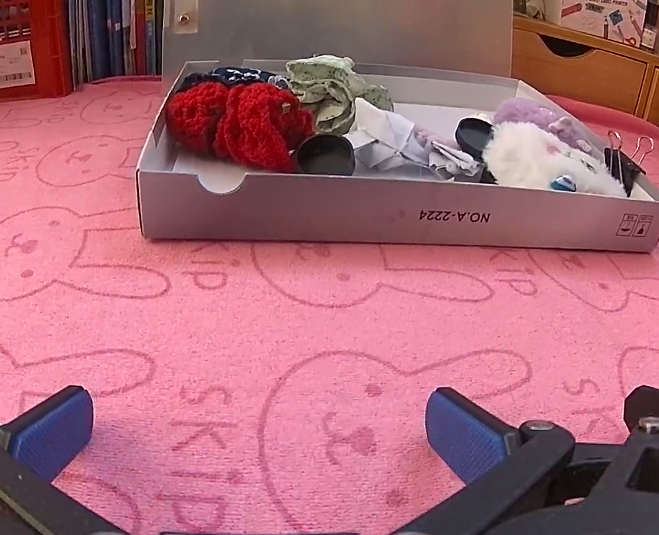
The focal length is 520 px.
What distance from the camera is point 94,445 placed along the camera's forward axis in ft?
0.458

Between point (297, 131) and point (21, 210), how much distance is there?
16.3 cm

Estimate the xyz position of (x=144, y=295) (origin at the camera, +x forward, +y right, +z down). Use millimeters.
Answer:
(199, -74, 11)

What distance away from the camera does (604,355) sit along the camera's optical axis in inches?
7.79

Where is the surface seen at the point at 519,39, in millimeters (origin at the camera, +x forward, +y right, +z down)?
(461, 198, -227)

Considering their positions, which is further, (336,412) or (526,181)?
(526,181)

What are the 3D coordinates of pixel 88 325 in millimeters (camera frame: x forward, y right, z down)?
(180, -91, 22)

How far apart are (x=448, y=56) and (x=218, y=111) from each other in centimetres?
24.9

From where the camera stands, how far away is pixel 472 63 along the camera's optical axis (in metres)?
0.434

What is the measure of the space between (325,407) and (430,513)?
98 millimetres

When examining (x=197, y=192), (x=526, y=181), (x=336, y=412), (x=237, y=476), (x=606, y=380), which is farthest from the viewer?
(x=526, y=181)

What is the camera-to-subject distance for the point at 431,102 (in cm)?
42.9

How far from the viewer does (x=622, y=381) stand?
0.611 ft

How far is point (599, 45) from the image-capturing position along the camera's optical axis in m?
0.467

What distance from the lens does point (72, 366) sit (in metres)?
0.163

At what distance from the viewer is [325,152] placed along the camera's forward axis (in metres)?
0.284

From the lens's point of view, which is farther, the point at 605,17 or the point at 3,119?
the point at 605,17

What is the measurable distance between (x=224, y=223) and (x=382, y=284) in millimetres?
75

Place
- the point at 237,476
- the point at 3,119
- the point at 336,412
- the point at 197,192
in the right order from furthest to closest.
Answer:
the point at 3,119
the point at 197,192
the point at 336,412
the point at 237,476

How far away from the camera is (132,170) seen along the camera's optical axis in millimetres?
289

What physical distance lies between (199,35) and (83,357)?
1.070 ft

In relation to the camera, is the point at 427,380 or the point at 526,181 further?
the point at 526,181

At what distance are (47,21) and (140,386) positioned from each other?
0.377m
